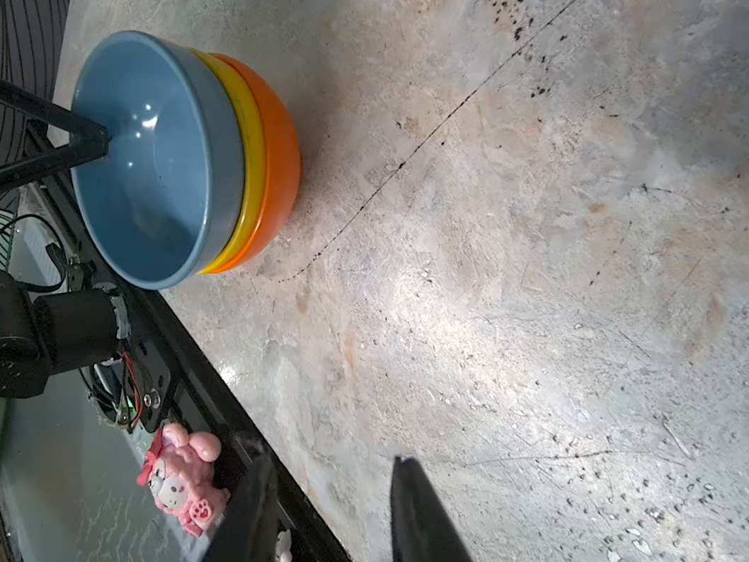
How far the fingers are from the yellow bowl seen at (243,98)? Report lengths in inches.
=> 6.8 in.
fingertips to the orange bowl seen at (280,136), full move in tool frame pls
Report lengths in inches.
=> Left by 0.9 in, up by 0.4 in, forward by 6.6 in.
How far does the blue bowl seen at (158,195) lie from the point of view of this shot? Report lengths in inches.
=> 11.0 in.
Is the blue bowl seen at (158,195) right of the gripper or left of it?
=> Left.
